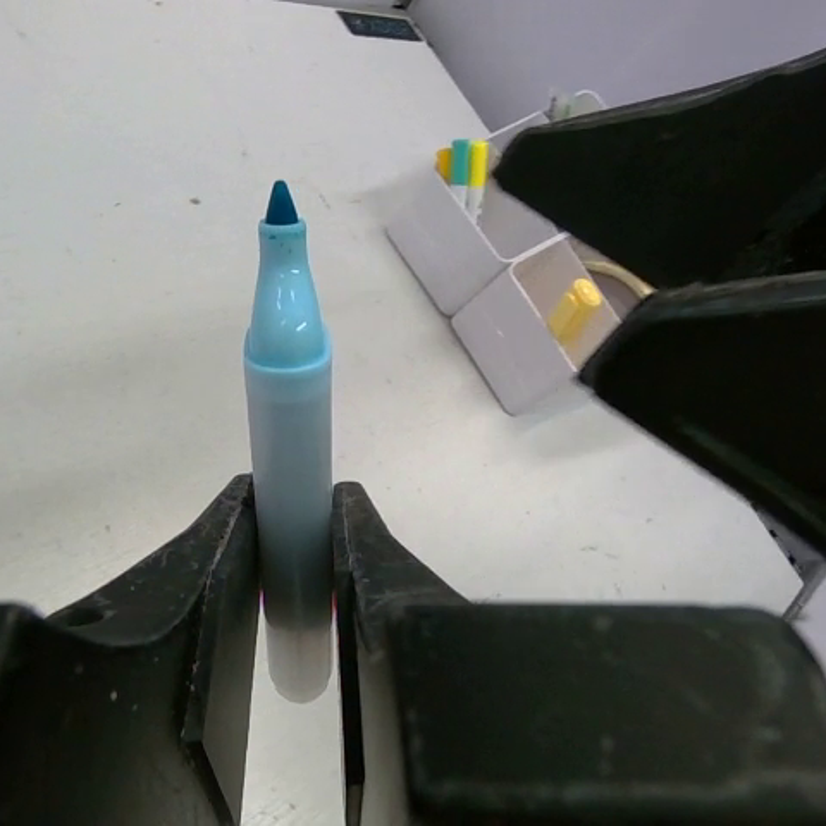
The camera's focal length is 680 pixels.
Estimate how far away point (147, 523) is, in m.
0.344
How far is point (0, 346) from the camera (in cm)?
34.9
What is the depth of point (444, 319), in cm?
53.0
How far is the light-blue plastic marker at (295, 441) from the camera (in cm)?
11.2
